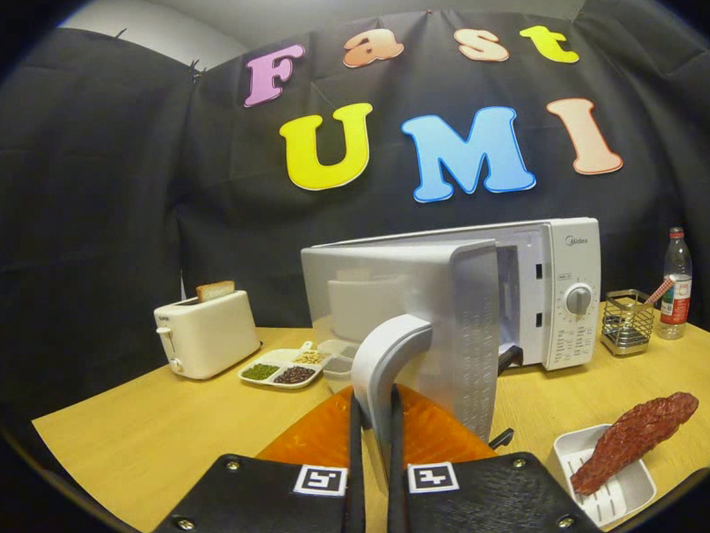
Looking at this photo, what's the depth of the spot at pixel [181, 299]? Roughly is fine. Answer in a sentence.
By my estimate, the spot at pixel [181, 299] is 94 cm from the camera.

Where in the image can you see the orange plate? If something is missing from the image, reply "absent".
absent

In this image, is the white microwave at [558, 296] over 50 cm away from the camera? True or false? If something is missing from the image, reply "absent".
False

In this image, is the white divided dish over 100 cm away from the camera? True or false? If something is missing from the image, reply "absent".
False

